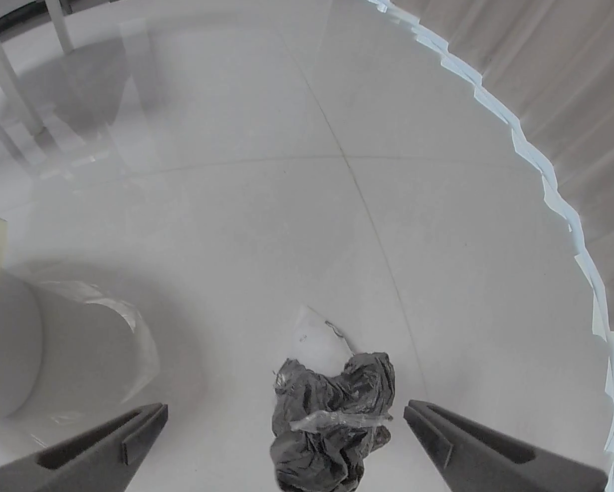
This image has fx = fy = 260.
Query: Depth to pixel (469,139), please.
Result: It's about 22.3 inches away.
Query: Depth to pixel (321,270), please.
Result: It's about 12.3 inches away.
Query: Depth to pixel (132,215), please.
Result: It's about 11.3 inches away.
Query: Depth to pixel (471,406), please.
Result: It's about 11.0 inches away.
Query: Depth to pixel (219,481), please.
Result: It's about 7.2 inches away.
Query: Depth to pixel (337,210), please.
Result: It's about 14.1 inches away.
